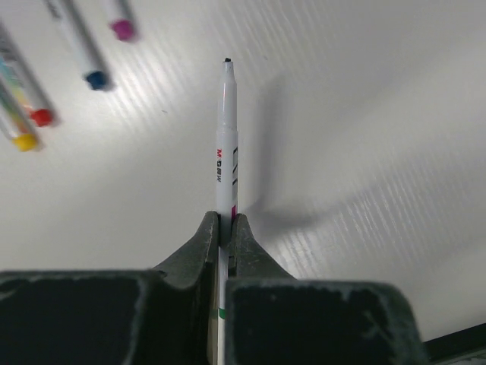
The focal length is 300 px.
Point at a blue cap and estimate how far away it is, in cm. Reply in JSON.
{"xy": [96, 79], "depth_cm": 16.5}
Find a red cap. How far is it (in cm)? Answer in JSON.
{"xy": [42, 117], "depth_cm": 17.4}
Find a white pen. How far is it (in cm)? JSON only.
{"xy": [226, 132], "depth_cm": 13.0}
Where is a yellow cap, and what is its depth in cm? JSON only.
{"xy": [26, 142], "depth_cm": 17.8}
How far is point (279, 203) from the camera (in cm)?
17.3
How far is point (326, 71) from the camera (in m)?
0.155
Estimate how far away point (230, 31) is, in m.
0.157
